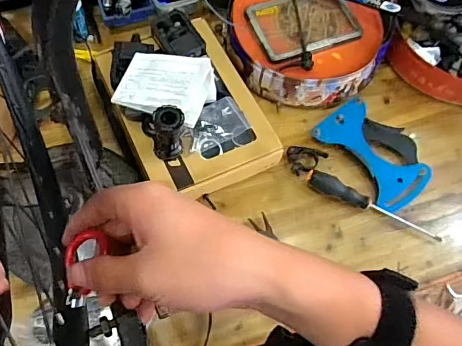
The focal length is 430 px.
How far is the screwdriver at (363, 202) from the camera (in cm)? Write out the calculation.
Edge pixels: (303, 173), (440, 242)
Real size across the line of sight ≈ 24.9 cm
Size in the image = √((440 - 303)² + (242 - 173)²) = 153 px
Distance from the camera = focal length × real size / size in the image = 430 × 24.9 / 153 = 70.0 cm
